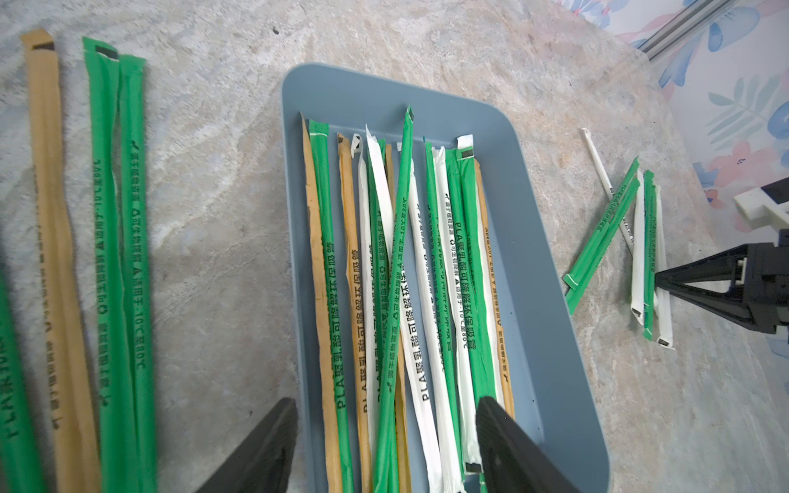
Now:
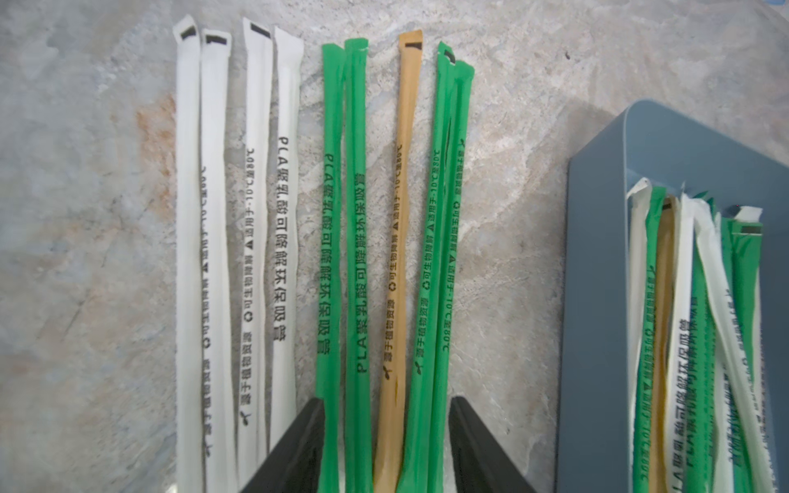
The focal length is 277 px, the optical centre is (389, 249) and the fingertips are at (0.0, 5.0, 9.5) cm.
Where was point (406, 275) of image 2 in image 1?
[82, 306]
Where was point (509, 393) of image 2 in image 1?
[247, 377]
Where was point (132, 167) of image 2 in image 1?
out of view
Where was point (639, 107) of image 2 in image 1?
[299, 71]
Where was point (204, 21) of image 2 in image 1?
out of view
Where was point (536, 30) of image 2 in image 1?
[232, 9]
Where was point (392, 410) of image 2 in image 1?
[70, 458]
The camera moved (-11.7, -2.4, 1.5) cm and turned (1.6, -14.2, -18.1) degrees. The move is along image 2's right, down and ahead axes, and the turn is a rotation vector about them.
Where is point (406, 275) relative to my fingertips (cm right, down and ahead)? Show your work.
Same point in image 1: (82, 306)
Lens distortion: small
Corrected for the turn = (82, 306) rotated by (-1.6, 14.2, 18.1) degrees = (200, 232)
Disparity in x = 200 - 406 = -206 px
Pixels from centre = 200 - 389 = -189 px
Depth = (focal length * move right - pixels from centre * move ahead) / disparity = (277 * (-11.7) - (-189) * 1.5) / (-206) = (-3240.9 - (-283.5)) / (-206) = -2957.4 / (-206) = 14.4 cm
Right of the camera: about 0.9 cm
Down from the camera: about 1.2 cm
Offset = (right, down, depth) - fingertips = (0.9, 1.2, 14.4) - (0.0, 5.0, 9.5) = (0.9, -3.8, 4.9) cm
Would the fingertips close on that exact spot? no
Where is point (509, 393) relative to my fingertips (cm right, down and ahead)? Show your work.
Same point in image 1: (247, 377)
Lens distortion: small
Corrected for the turn = (247, 377) rotated by (-1.6, 14.2, 18.1) degrees = (294, 337)
Disparity in x = 294 - 509 = -215 px
Pixels from centre = 294 - 389 = -95 px
Depth = (focal length * move right - pixels from centre * move ahead) / disparity = (277 * (-11.7) - (-95) * 1.5) / (-215) = (-3240.9 - (-142.5)) / (-215) = -3098.4 / (-215) = 14.4 cm
Right of the camera: about 6.2 cm
Down from the camera: about 7.0 cm
Offset = (right, down, depth) - fingertips = (6.2, 7.0, 14.4) - (0.0, 5.0, 9.5) = (6.2, 2.0, 4.9) cm
Would the fingertips close on that exact spot? no
